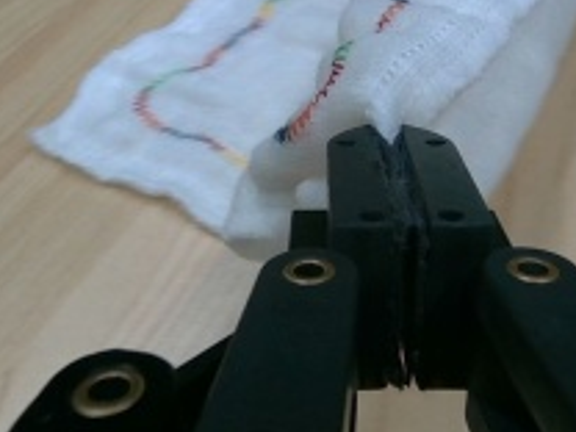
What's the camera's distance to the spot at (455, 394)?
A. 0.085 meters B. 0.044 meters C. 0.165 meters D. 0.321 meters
C. 0.165 meters
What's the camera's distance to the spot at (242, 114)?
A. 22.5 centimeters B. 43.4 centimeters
A. 22.5 centimeters
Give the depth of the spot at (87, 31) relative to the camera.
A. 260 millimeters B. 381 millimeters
A. 260 millimeters
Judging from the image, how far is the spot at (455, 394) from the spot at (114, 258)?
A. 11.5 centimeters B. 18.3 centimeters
A. 11.5 centimeters
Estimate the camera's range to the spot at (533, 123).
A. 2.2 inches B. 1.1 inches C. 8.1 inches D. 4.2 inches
C. 8.1 inches
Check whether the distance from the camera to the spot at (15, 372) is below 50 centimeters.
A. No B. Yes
B. Yes
